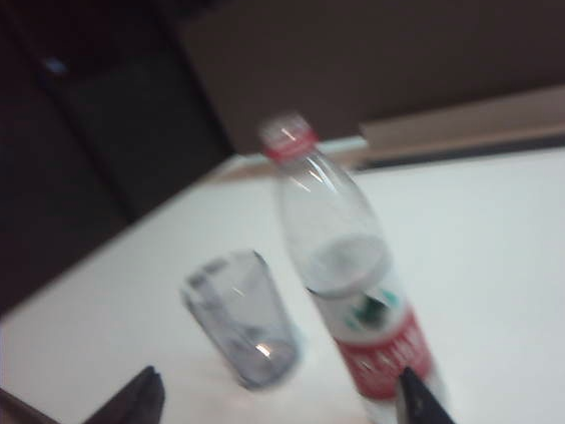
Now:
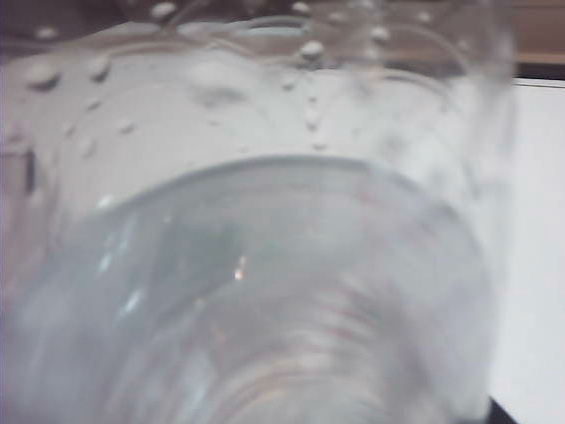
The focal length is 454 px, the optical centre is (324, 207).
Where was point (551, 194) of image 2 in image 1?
[506, 229]
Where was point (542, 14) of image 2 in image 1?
[516, 106]
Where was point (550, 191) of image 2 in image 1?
[505, 227]
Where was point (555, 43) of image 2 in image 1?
[531, 123]
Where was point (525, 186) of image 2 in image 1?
[492, 227]
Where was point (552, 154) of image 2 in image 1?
[512, 205]
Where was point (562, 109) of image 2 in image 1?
[527, 173]
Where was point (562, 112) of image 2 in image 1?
[526, 175]
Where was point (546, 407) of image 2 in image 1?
[479, 325]
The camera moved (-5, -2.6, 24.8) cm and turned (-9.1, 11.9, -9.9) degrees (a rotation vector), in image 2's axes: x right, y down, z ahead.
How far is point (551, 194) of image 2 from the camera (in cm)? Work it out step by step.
In image 1: (506, 229)
Lens distortion: small
With the camera's turn undone = (506, 229) rotated by (9.1, -11.9, 9.9) degrees = (404, 179)
Shift in x = 404 - 551 = -147 px
Pixels from centre = 404 - 324 = 80 px
Depth = (focal length * move right - pixels from centre * move ahead) / shift = (454 * (-5) - 80 * 24.8) / (-147) = (-2270 - 1984) / (-147) = -4254 / (-147) = 28.9 cm
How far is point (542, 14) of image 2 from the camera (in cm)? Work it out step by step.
In image 1: (516, 106)
Lens distortion: small
With the camera's turn undone = (516, 106) rotated by (9.1, -11.9, 9.9) degrees = (438, 63)
Shift in x = 438 - 542 = -104 px
Pixels from centre = 438 - 324 = 114 px
Depth = (focal length * move right - pixels from centre * move ahead) / shift = (454 * (-5) - 114 * 24.8) / (-104) = (-2270 - 2827.2) / (-104) = -5097.2 / (-104) = 49.0 cm
